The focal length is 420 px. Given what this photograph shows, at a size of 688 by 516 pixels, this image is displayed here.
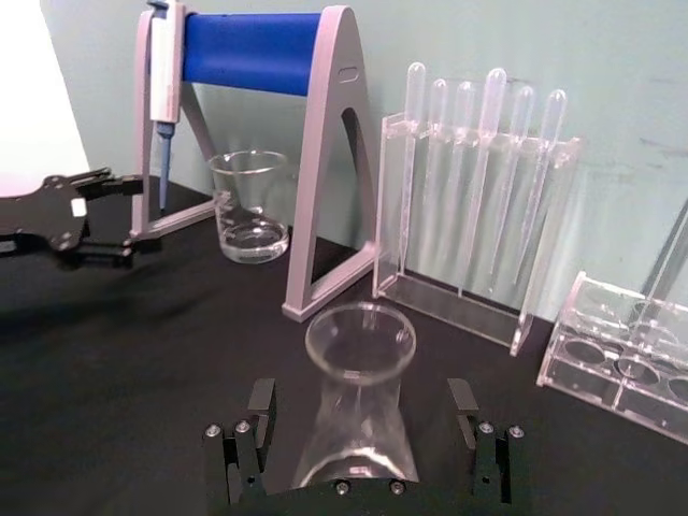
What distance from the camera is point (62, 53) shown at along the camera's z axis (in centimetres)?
85.0

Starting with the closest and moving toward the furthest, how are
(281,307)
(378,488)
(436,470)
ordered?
1. (378,488)
2. (436,470)
3. (281,307)

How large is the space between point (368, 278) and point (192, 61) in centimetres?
30.4

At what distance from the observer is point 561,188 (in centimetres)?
31.8

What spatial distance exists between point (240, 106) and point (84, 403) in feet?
1.382

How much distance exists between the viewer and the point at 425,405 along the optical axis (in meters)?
0.330

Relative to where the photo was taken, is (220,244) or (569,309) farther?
(220,244)

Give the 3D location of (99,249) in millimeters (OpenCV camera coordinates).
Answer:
(-186, -6, 322)

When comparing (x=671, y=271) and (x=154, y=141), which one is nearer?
(x=671, y=271)

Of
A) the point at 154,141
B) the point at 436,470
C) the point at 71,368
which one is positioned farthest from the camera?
the point at 154,141

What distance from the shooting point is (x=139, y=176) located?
0.386m

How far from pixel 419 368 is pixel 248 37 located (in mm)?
345

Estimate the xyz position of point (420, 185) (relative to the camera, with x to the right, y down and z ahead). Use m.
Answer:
(0.082, -0.075, 0.436)

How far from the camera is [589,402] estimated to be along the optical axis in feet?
1.086

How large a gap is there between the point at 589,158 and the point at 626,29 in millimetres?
94

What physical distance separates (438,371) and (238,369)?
0.171m

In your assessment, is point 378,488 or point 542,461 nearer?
point 378,488

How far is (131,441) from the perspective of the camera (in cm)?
29.8

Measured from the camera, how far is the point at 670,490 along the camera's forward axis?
0.891ft

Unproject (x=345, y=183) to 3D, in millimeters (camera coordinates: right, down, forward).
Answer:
(5, -93, 523)

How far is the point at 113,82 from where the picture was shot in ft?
2.546

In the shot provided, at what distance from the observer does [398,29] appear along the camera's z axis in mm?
406

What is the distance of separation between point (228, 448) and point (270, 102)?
0.495m
